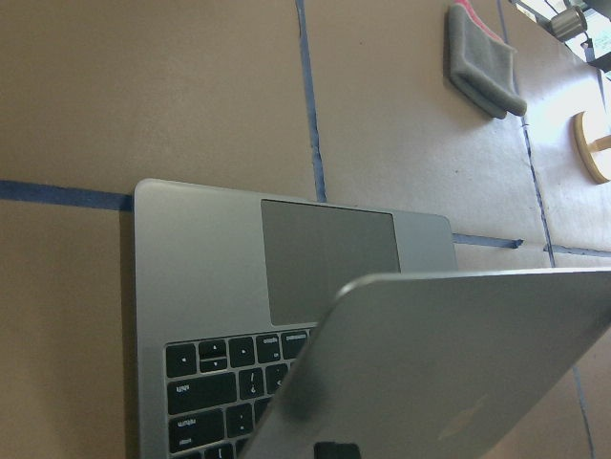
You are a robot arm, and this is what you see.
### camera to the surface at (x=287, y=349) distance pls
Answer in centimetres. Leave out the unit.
28.7

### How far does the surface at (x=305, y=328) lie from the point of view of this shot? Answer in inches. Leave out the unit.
11.8

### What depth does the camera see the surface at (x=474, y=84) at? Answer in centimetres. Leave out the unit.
52.3

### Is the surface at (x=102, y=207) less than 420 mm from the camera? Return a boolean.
true

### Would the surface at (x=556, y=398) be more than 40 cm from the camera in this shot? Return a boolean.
true

